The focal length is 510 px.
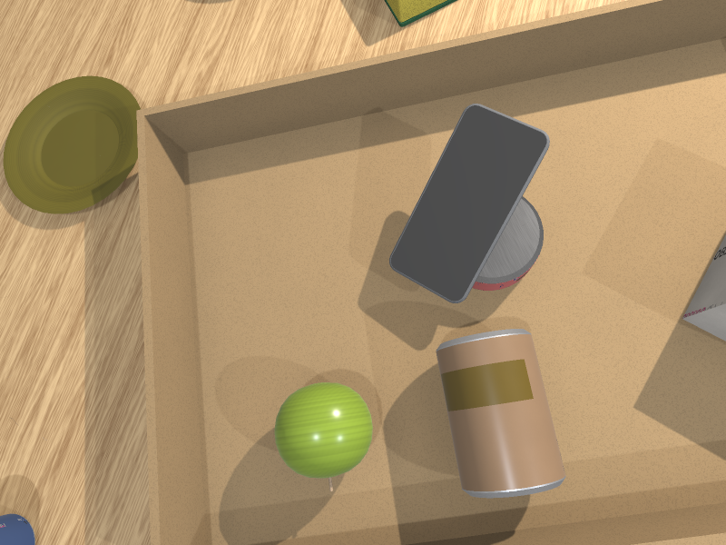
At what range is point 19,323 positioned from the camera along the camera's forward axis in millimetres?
500

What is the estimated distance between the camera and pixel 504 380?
35.1 cm

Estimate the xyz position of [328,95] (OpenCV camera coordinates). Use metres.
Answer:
(-0.032, -0.162, 0.463)

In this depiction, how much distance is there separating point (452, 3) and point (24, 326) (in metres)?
0.541

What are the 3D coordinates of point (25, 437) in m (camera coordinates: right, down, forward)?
(-0.313, 0.153, 0.470)

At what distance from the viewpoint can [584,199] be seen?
1.477 feet

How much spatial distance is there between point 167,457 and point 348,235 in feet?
0.782

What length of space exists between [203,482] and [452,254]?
0.287 meters

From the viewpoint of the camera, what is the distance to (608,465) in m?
0.395

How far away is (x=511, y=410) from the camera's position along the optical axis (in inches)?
13.60

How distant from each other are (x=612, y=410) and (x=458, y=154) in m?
0.238

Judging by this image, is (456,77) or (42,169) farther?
(42,169)

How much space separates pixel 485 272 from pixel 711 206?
21.0 cm

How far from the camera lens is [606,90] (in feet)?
1.552

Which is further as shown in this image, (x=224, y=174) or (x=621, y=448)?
(x=224, y=174)

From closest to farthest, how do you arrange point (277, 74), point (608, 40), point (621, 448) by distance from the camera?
point (621, 448), point (608, 40), point (277, 74)

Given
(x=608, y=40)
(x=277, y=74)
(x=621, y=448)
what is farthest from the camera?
(x=277, y=74)

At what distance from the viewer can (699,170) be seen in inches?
17.42

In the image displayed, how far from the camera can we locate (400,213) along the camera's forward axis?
47.1cm

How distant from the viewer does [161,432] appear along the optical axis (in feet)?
1.263

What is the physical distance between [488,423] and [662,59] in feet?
1.252

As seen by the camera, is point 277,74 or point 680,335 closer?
point 680,335

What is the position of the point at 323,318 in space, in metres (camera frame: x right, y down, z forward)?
(-0.036, 0.041, 0.456)
